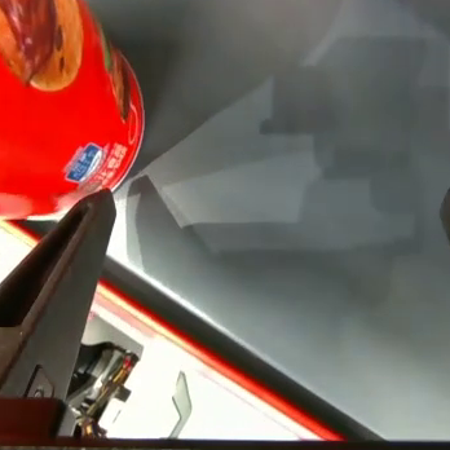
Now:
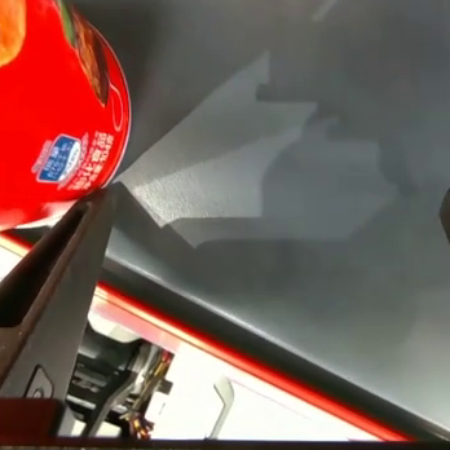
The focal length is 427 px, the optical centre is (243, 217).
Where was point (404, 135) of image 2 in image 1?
[383, 172]
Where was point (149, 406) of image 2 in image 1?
[104, 413]
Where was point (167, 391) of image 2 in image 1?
[124, 398]
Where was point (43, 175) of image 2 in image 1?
[70, 175]
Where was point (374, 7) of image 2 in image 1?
[369, 57]
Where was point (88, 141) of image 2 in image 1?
[108, 150]
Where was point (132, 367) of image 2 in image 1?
[92, 371]
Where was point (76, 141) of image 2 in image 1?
[100, 149]
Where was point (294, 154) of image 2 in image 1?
[286, 178]
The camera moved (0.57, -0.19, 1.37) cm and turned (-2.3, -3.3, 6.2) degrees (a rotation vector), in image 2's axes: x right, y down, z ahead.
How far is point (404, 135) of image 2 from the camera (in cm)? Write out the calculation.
Match in image 1: (383, 172)
Lens distortion: small
With the camera's turn undone = (383, 172) rotated by (2.3, 3.3, -6.2) degrees = (405, 137)
Shift in y = 137 − 135 = 2 px, too small to triangulate
Depth by eye ≈ 13.8 cm
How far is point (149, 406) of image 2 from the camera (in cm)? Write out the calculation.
Match in image 1: (104, 413)
Lens distortion: small
With the camera's turn undone = (104, 413) rotated by (2.3, 3.3, -6.2) degrees = (153, 402)
Shift in x = 153 − 149 = 4 px, too small to triangulate
Depth by eye ≈ 83.1 cm
